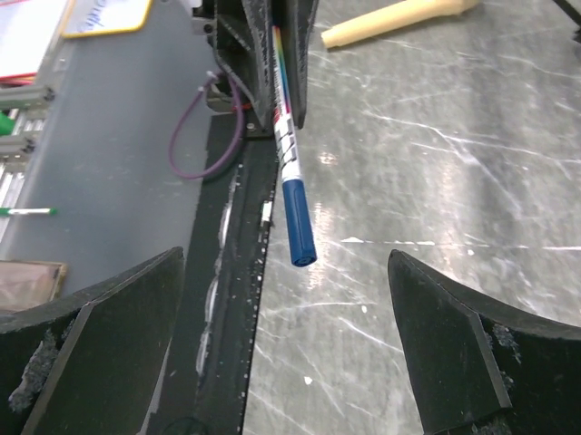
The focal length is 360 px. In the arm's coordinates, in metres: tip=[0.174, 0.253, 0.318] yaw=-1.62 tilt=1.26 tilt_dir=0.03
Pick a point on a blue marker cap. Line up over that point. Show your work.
Blue marker cap: at (303, 254)
Spot straight below the gripper: (294, 268)
Offset right in the picture ≈ 0.005 m
Offset up in the picture ≈ 0.005 m
Picture right, in the arm's axes = (cos(yaw), sin(yaw)) = (cos(-1.62), sin(-1.62)) = (-0.049, -0.999)
Picture up, in the arm's axes = (-sin(yaw), cos(yaw)) = (0.999, -0.049)
Move = offset right × picture right + offset up × picture up = 0.005 × (-0.049, -0.999) + 0.005 × (0.999, -0.049) = (0.005, -0.005) m
New position = tip + move = (0.174, 0.253) + (0.005, -0.005) = (0.179, 0.248) m
Length of the move = √(0.005² + (-0.005)²) = 0.007 m
Lined up before the move (within 0.02 m)? 0.007 < 0.02, so yes
